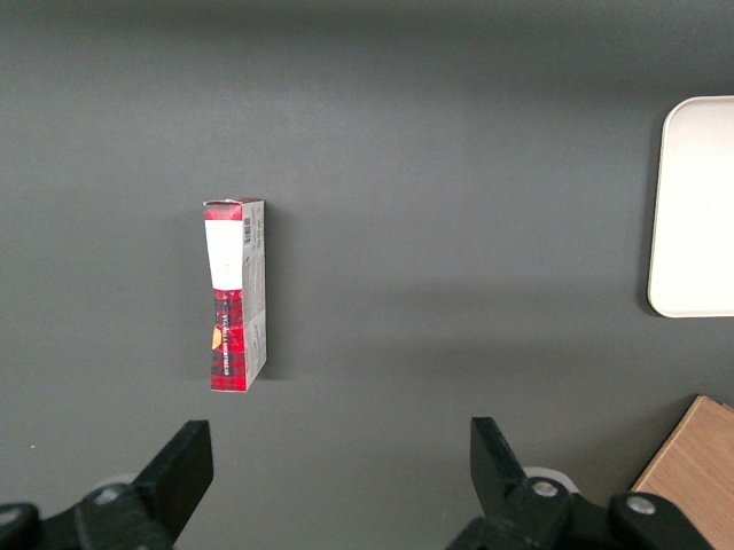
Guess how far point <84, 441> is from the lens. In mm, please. 583 mm
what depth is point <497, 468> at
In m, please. 0.110 m
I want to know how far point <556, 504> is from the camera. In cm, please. 9.3 cm
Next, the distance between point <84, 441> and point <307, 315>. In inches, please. 13.6 in
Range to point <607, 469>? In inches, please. 23.7 in
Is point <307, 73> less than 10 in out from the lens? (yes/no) no
